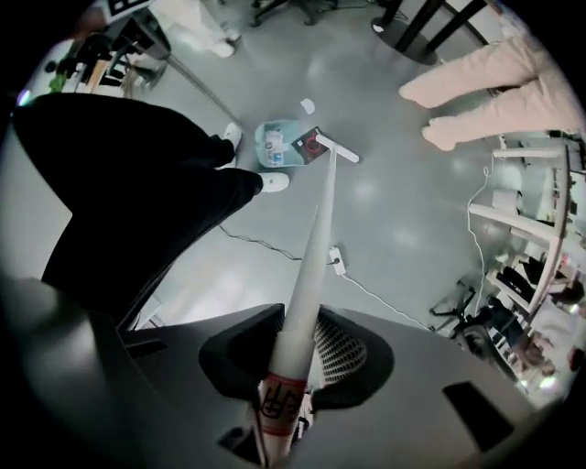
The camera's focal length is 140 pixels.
Which object has the greater depth, the spot at pixel (403, 253) or the spot at pixel (263, 112)?
The spot at pixel (403, 253)

Say the depth of the spot at pixel (264, 293). Measure in mm.
Around 1047 mm

Depth to the spot at pixel (243, 233), please. Measure in mm.
Around 895 mm

Depth reading at the spot at pixel (206, 316) in mm?
Around 1266 mm

What's the depth to the spot at pixel (252, 126) in mm?
Around 672 mm

depth of the spot at pixel (297, 168)
Measure in mm.
Around 735 mm

